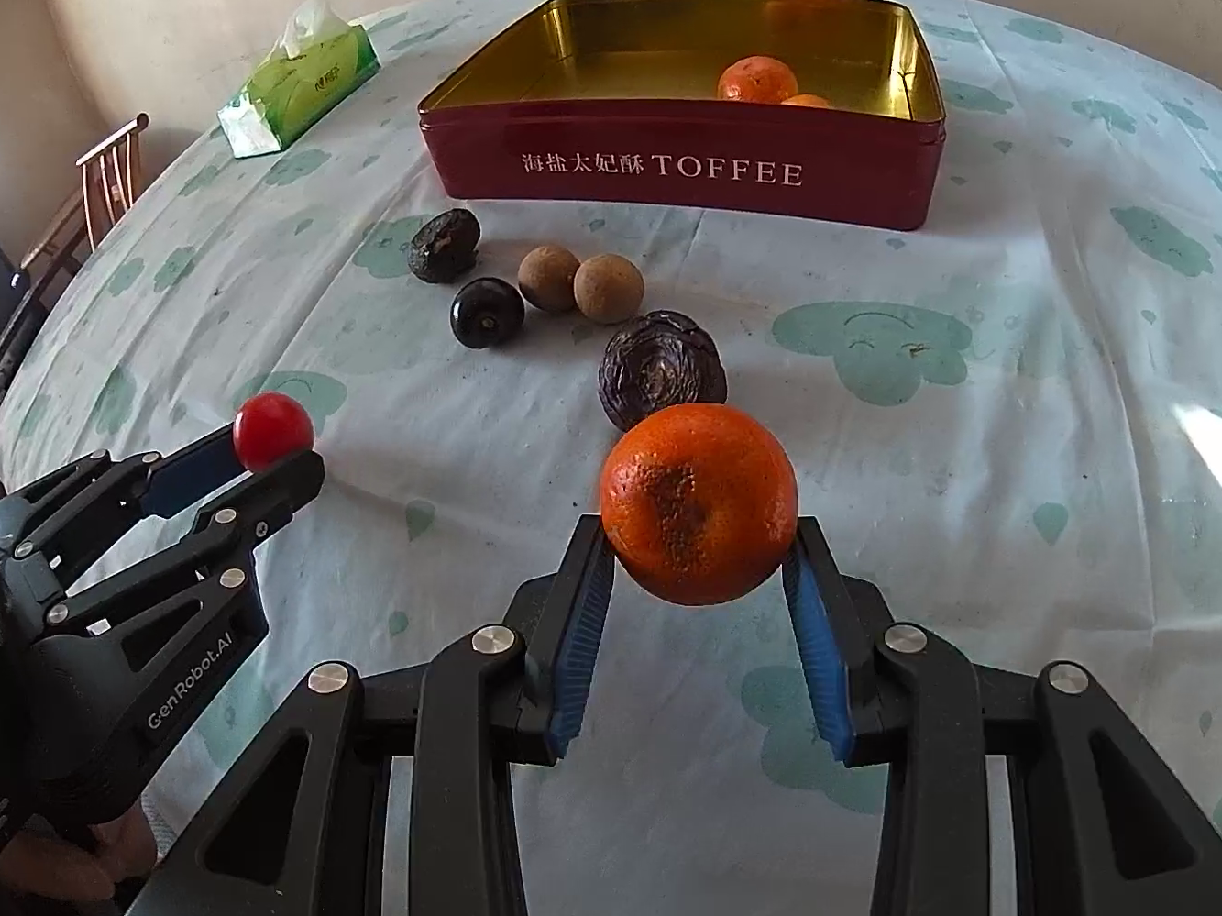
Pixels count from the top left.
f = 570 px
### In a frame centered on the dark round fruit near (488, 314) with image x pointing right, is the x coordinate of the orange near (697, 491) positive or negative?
positive

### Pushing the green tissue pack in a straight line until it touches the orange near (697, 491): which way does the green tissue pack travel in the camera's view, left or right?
right

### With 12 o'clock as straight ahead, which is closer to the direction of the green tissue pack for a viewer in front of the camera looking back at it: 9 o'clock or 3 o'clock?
3 o'clock

